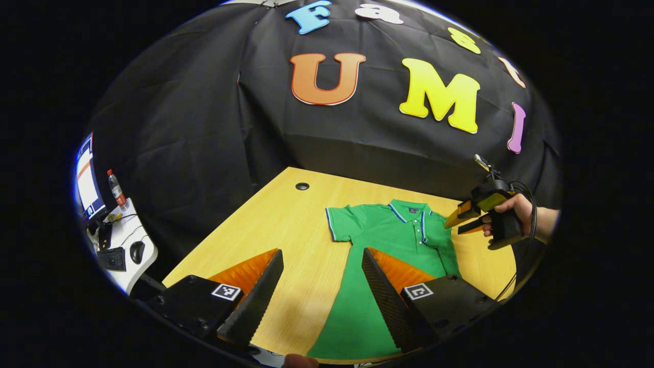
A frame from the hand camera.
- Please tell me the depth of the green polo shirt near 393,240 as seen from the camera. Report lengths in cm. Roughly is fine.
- It's roughly 38 cm from the lens.
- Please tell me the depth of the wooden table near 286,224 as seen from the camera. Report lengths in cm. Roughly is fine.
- It's roughly 41 cm from the lens.
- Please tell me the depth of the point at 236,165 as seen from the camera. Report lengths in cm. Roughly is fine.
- It's roughly 69 cm from the lens.
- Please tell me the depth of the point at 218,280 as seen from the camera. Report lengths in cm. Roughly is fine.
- It's roughly 7 cm from the lens.
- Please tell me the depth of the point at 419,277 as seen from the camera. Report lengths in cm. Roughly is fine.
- It's roughly 8 cm from the lens.
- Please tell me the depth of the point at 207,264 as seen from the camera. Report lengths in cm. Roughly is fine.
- It's roughly 25 cm from the lens.
